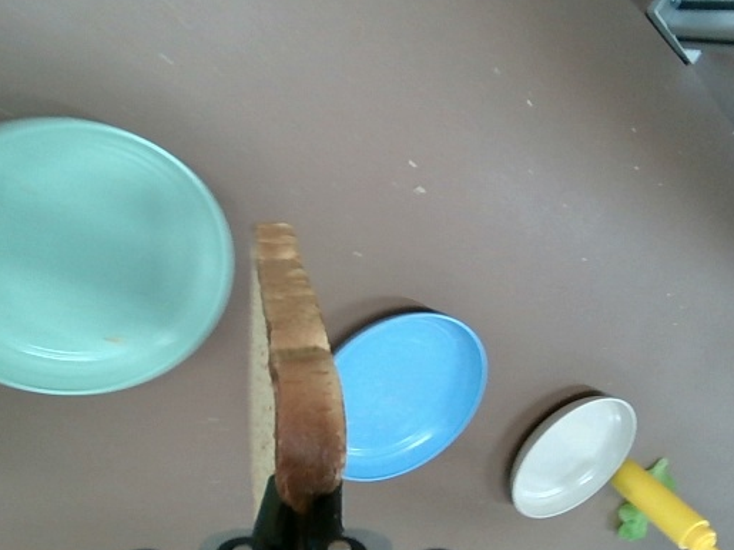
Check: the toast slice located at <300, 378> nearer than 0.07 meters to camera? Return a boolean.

False

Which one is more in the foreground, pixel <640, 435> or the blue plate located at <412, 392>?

The blue plate located at <412, 392>.

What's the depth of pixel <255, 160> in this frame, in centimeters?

41.1 centimeters.

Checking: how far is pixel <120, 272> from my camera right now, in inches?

15.6 inches.

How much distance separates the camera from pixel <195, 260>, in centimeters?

41.4 centimeters.

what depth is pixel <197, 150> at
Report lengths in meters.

0.389 meters.

